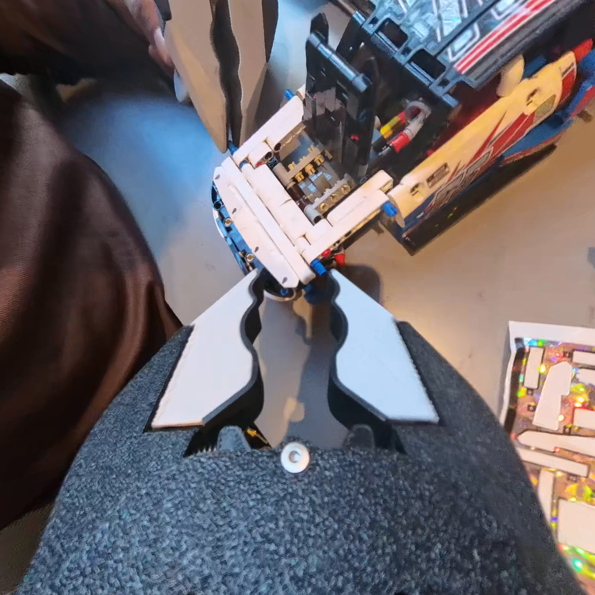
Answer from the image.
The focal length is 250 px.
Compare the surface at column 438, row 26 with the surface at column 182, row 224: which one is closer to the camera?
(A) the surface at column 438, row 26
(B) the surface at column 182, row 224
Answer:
(A) the surface at column 438, row 26
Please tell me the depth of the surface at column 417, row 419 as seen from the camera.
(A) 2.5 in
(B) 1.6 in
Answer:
(A) 2.5 in
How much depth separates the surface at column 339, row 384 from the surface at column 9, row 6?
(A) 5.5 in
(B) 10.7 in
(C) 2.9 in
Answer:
(A) 5.5 in
